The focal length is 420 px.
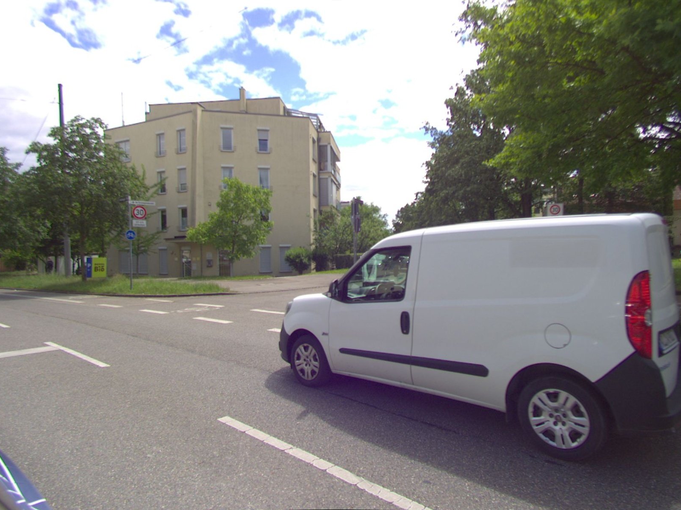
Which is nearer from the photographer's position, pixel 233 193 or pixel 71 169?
pixel 71 169

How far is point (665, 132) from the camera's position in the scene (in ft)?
27.8

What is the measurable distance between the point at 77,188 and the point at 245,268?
13.9 meters

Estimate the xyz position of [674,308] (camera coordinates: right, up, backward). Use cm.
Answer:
(207, -33, -264)

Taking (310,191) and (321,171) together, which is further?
(321,171)

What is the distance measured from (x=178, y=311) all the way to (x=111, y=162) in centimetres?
1388

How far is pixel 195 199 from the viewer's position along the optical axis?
30.2 metres

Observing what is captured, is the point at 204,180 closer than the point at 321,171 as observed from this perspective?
Yes

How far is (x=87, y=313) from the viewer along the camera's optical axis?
12.7 meters

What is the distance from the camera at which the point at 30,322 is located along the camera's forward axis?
1093cm

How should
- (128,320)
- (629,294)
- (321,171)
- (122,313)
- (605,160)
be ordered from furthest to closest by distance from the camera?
(321,171) → (122,313) → (128,320) → (605,160) → (629,294)

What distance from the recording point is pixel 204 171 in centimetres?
3144

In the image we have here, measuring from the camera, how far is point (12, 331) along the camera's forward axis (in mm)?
9358

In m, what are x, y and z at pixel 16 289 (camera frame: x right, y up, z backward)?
(-18.09, -1.88, -23.65)

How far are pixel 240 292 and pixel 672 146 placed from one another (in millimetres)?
14157

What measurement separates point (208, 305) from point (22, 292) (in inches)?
607

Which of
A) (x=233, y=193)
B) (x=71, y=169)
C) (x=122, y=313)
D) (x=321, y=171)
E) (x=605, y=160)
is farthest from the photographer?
(x=321, y=171)

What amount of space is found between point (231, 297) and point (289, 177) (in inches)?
734

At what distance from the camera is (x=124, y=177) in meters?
23.5

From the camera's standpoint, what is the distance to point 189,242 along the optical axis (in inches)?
1179

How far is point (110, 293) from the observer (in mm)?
18021

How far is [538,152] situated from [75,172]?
796 inches

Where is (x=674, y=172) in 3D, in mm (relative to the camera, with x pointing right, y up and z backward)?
(7244, 1744, -9242)
